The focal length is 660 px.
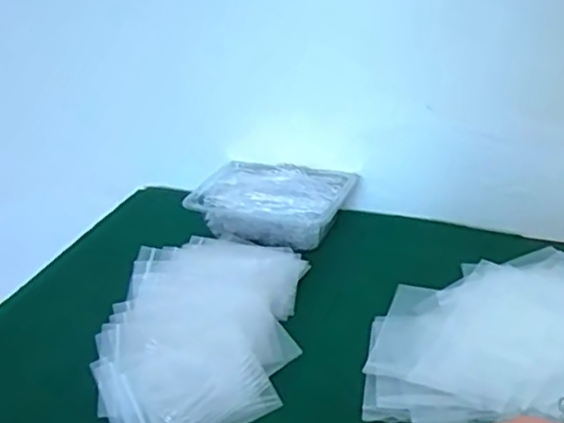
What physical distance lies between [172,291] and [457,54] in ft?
1.581

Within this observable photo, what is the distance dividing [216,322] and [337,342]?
112 mm

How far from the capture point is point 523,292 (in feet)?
2.016

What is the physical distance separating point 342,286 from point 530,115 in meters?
0.341

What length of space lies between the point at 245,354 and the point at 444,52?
1.611ft

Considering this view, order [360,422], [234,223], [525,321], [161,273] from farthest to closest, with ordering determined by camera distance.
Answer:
[234,223] > [161,273] > [525,321] > [360,422]

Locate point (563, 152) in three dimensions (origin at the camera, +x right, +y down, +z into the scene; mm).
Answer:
(335, -70, 794)

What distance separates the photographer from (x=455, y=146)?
2.801ft

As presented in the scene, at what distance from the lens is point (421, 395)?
532 mm

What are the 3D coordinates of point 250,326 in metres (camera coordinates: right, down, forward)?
(-0.029, 0.106, 0.608)

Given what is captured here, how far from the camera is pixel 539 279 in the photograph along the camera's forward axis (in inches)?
24.87

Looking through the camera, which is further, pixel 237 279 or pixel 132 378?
pixel 237 279

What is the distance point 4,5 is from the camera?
3.231ft

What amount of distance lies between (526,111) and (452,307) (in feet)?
1.046

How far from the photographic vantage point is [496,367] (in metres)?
0.546

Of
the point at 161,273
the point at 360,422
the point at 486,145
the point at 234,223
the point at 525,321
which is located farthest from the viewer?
the point at 486,145

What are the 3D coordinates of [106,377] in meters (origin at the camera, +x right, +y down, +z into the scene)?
(-0.145, 0.136, 0.545)

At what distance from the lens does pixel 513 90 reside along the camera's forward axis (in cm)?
81.6

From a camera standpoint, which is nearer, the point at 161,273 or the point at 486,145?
the point at 161,273

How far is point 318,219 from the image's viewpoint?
0.717 meters

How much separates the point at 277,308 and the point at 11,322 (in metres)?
0.263

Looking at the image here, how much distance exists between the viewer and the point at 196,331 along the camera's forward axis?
59.7 centimetres

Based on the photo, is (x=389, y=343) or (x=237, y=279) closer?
(x=389, y=343)
